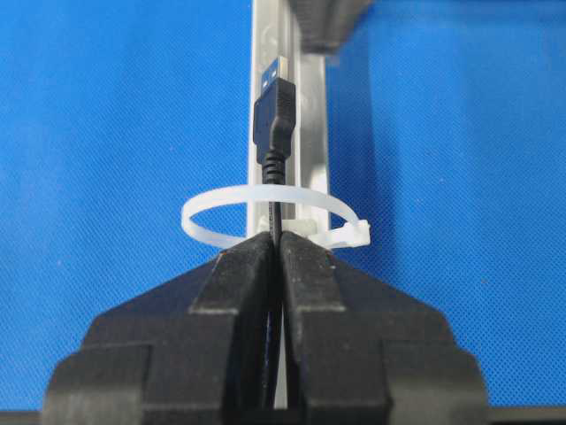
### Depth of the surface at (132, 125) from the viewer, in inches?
10.0

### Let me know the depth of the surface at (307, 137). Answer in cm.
21.4

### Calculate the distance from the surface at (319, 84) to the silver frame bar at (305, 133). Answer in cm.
2.4

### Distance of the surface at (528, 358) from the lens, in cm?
20.8

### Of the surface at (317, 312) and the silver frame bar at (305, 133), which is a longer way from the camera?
silver frame bar at (305, 133)

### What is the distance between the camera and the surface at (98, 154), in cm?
24.7

